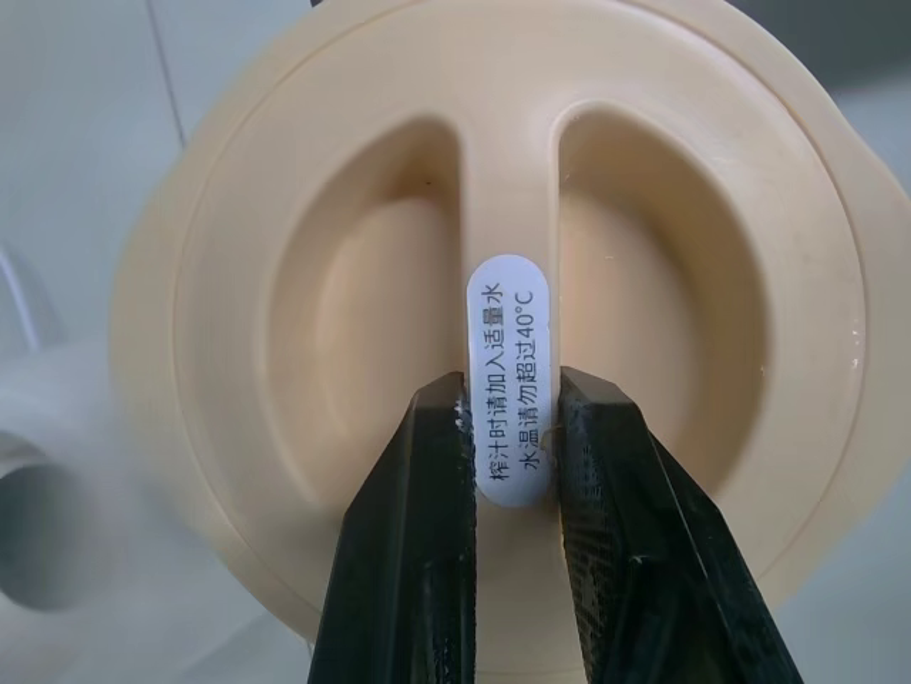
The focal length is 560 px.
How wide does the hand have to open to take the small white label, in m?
0.013 m
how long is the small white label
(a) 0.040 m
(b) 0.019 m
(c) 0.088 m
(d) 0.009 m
a
